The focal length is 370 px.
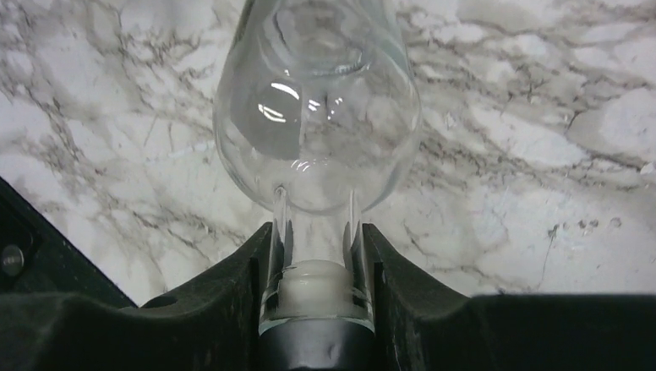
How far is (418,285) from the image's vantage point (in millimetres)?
84

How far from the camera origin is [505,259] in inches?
9.51

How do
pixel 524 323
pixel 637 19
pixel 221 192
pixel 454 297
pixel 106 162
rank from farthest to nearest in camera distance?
pixel 106 162, pixel 221 192, pixel 637 19, pixel 454 297, pixel 524 323

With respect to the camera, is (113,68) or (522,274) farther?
(113,68)

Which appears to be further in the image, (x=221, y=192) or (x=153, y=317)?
(x=221, y=192)

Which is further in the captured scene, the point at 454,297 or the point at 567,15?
the point at 567,15

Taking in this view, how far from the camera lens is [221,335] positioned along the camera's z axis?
68 millimetres

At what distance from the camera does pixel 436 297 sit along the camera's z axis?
73mm

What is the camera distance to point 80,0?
35.9 centimetres

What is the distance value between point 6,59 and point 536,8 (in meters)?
0.499

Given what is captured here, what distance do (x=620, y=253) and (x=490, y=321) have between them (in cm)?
25.4

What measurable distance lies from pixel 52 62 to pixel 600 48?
47.2 cm

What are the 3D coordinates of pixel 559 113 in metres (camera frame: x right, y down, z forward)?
(0.151, -0.047, 0.234)

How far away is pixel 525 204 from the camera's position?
23.9 cm

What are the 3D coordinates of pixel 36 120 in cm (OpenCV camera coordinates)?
(-29.4, -6.6, 37.3)

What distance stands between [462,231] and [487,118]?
79mm

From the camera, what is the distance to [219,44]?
12.23 inches

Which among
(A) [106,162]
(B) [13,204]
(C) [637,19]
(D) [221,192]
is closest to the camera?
(C) [637,19]

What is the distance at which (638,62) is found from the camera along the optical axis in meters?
0.221

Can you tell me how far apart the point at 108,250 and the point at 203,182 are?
11.9 cm

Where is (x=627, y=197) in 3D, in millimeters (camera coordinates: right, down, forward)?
(186, 7, 221)

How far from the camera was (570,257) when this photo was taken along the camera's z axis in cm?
23.0

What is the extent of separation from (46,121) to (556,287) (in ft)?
1.541
